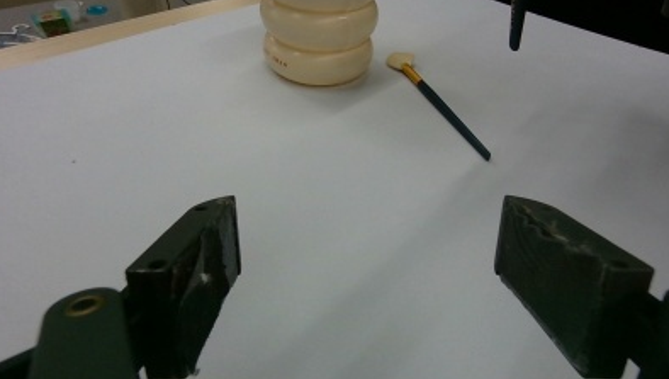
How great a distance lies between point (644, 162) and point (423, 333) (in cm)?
25.0

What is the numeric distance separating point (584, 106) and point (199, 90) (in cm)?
35.5

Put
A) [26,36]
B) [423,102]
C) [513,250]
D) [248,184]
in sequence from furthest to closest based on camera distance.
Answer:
1. [26,36]
2. [423,102]
3. [248,184]
4. [513,250]

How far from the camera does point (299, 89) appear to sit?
1.090 feet

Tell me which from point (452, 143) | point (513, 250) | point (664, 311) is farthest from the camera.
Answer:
point (452, 143)

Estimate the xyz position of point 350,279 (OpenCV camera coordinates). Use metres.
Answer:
(0.009, 0.049, 0.200)

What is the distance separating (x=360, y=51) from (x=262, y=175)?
15.0 centimetres

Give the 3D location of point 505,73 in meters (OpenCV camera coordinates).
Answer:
(0.177, -0.120, 0.378)

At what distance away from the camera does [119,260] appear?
19.8 cm

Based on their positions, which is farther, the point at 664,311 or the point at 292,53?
the point at 292,53

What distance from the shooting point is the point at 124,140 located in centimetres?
26.8

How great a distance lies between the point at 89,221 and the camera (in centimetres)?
21.5

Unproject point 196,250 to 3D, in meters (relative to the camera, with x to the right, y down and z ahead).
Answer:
(-0.028, 0.012, 0.075)

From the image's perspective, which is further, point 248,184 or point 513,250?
point 248,184

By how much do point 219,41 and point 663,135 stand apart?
1.406 ft

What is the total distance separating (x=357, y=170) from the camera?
262mm

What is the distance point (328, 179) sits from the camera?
0.255 m

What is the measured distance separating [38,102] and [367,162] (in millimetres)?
263

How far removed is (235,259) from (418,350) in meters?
0.120

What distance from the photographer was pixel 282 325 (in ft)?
0.589

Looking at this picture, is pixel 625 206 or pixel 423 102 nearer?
pixel 625 206

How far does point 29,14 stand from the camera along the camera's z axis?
1.723m

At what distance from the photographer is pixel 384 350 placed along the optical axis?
0.572 feet
